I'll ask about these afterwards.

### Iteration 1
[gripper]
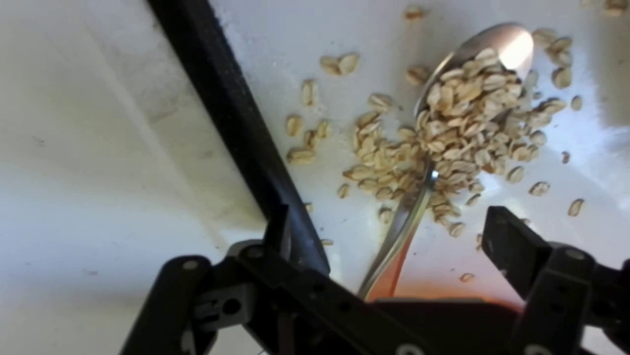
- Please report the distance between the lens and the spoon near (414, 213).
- Around 0.173 meters.

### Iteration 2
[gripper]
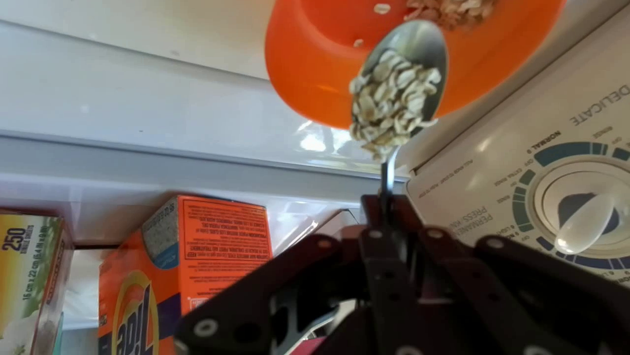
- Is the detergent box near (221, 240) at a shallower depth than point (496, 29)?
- No.
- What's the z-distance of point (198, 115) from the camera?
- Around 0.244 meters.
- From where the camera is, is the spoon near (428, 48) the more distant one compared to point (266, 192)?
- No.
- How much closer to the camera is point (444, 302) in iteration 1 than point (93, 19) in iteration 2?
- 0.075 meters.
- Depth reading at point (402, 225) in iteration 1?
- Around 0.178 meters.
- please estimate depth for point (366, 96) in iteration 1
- Around 0.144 meters.
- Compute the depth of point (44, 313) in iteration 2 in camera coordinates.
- Around 0.302 meters.
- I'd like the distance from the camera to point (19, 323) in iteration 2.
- Around 0.283 meters.
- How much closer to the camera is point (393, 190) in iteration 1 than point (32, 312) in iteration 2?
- 0.123 meters.
